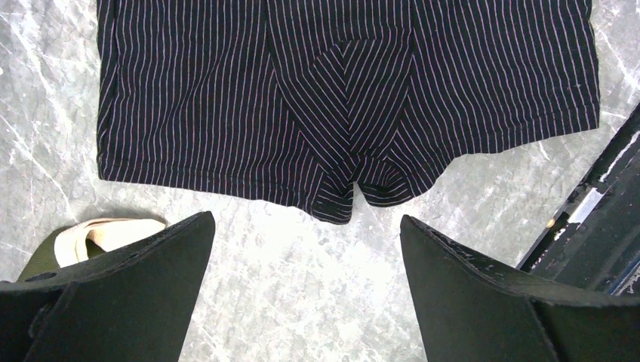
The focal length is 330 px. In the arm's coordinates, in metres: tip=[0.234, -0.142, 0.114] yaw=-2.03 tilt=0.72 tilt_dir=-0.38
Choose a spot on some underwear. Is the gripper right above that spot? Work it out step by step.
Underwear: pixel (278, 99)
Going straight down, the gripper lands at: (320, 186)
Offset right in the image ≈ -0.031 m
Offset up in the image ≈ 0.062 m
Image right, in the arm's axes = (cos(yaw), sin(yaw)) = (cos(-2.03), sin(-2.03)) = (-0.443, -0.896)
Image up, in the arm's axes = (-sin(yaw), cos(yaw)) = (0.896, -0.443)
Move = offset right × image right + offset up × image up = -0.031 × (-0.443, -0.896) + 0.062 × (0.896, -0.443) = (0.069, 0.000) m
New position = tip + move = (0.234, -0.142) + (0.069, 0.000) = (0.303, -0.142) m
Length of the move = √(0.069² + 0.000²) = 0.069 m
Lined up (within 0.02 m)? 0.069 ≥ 0.02, so no
